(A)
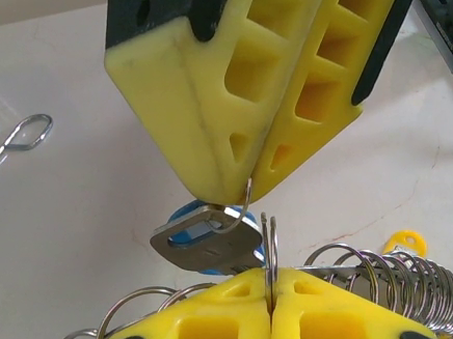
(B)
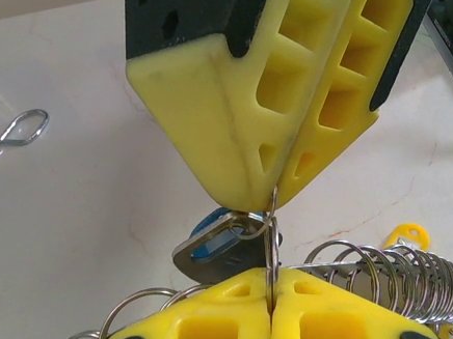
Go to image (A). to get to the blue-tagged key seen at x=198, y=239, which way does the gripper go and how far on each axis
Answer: 1.7 centimeters left, 1.0 centimeters up, 0.6 centimeters forward.
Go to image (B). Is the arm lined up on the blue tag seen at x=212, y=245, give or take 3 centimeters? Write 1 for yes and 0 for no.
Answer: 1
